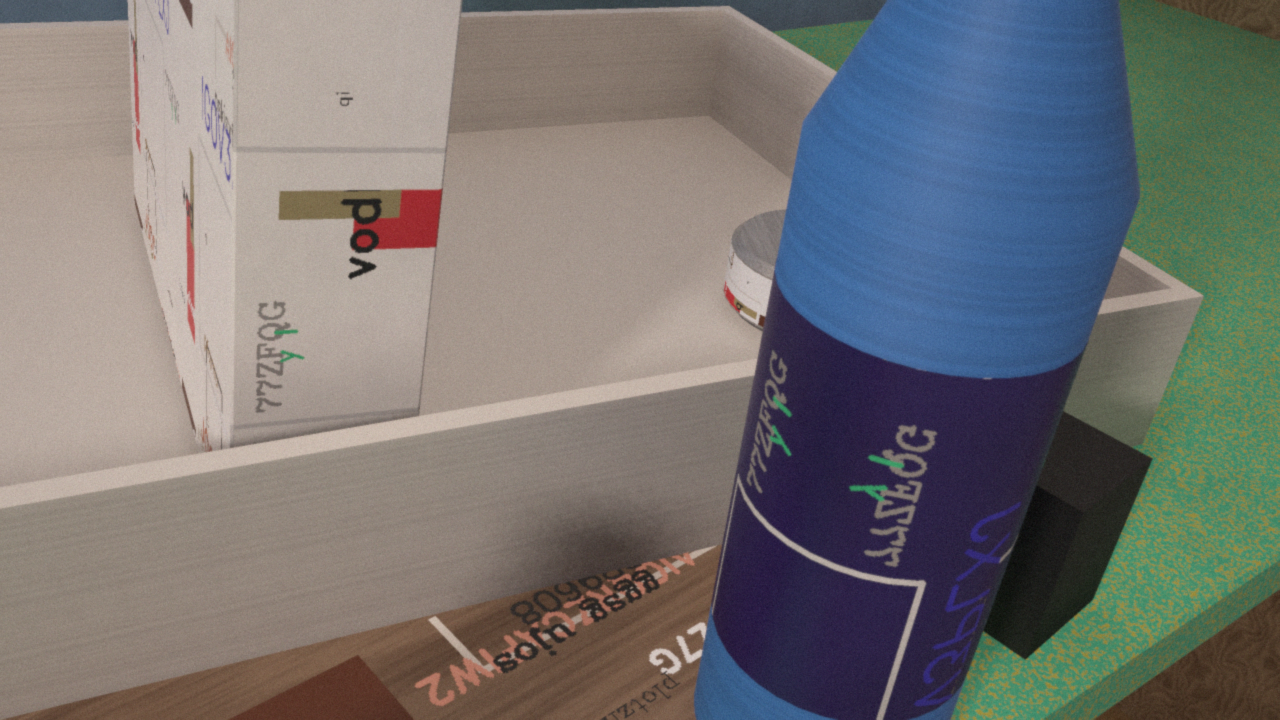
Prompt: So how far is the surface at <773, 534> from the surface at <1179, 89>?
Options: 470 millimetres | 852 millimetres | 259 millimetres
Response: 852 millimetres

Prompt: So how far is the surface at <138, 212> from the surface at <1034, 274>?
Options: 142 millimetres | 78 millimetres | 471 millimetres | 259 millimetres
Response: 471 millimetres

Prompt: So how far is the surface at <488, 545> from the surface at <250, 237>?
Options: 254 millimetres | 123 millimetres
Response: 123 millimetres

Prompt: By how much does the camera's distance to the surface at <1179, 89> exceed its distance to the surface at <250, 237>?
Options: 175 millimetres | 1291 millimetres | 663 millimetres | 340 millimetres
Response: 663 millimetres

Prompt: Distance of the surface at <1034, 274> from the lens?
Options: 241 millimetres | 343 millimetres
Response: 241 millimetres

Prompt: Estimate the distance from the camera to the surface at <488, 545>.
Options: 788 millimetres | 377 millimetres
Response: 377 millimetres

